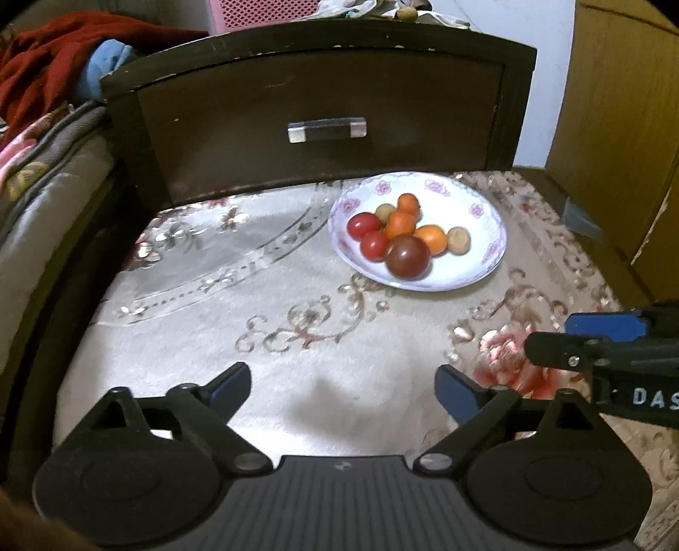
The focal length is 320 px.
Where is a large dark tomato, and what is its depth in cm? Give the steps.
Pixel: (408, 256)
Edge pixels: (388, 249), (429, 266)
Apparent size = sqrt((429 - 388)^2 + (266 - 249)^2) = 44 px
True size ≈ 3.9 cm
Distance from the camera = focal length * true size / apparent size = 320 * 3.9 / 44 = 28.4 cm
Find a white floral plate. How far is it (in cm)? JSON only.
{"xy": [480, 262], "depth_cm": 28.2}
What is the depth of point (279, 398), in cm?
22.9
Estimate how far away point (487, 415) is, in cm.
7.7
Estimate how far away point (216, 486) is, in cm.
4.8
